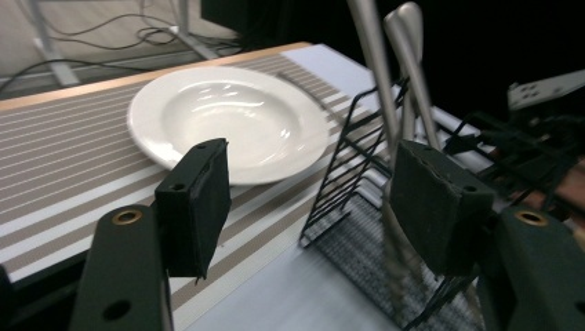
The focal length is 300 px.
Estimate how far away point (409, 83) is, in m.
0.208
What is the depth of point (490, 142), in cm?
37.4
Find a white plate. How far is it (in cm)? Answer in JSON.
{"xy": [200, 105], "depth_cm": 36.3}
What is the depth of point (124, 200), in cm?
26.1
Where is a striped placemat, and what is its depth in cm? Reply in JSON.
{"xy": [77, 173], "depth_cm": 27.1}
